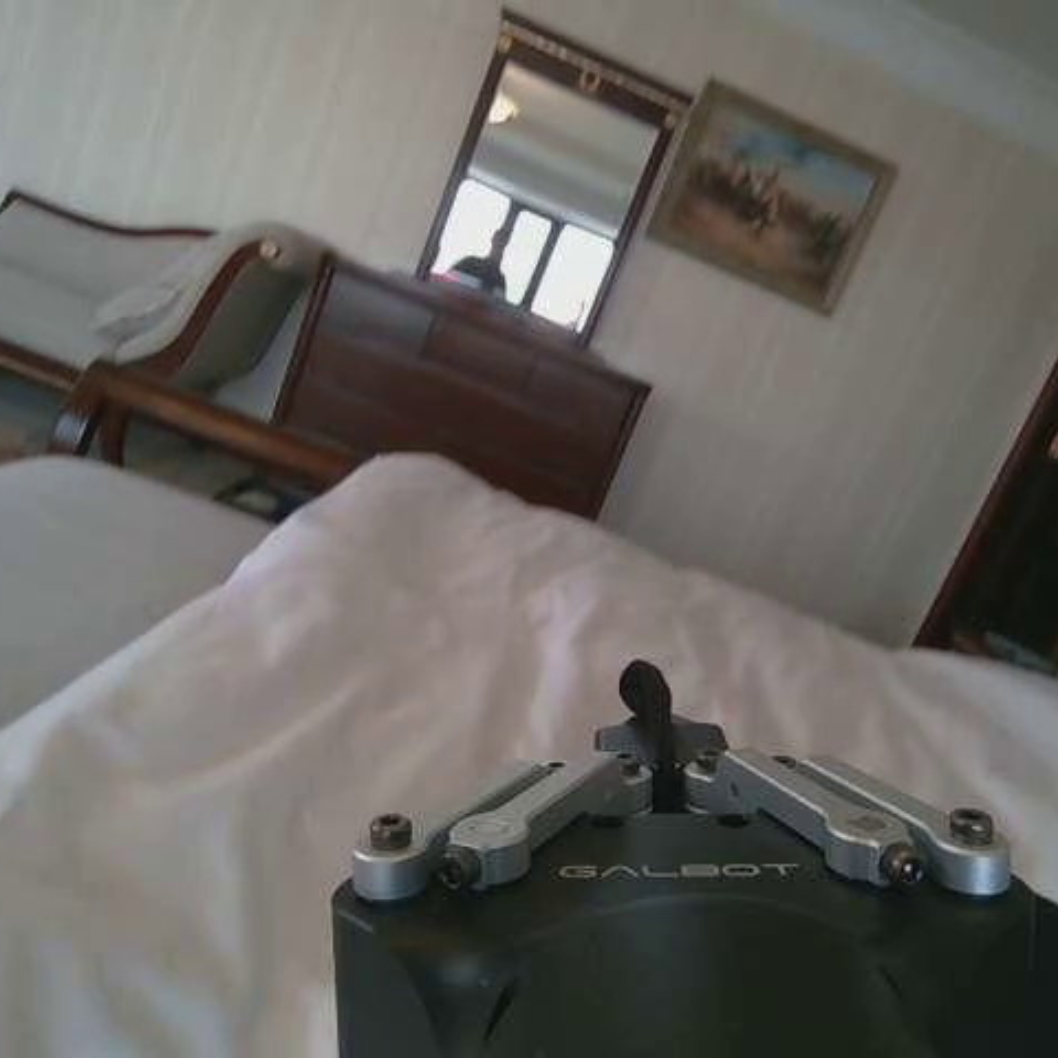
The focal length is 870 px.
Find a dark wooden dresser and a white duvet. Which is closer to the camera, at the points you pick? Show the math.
Dark wooden dresser: at (408, 364), depth ≈ 290.6 cm
White duvet: at (120, 871), depth ≈ 36.2 cm
Depths: 36.2 < 290.6
Closer to the camera: white duvet
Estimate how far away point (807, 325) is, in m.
3.476
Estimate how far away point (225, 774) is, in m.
0.454
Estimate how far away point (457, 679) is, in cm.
71.5
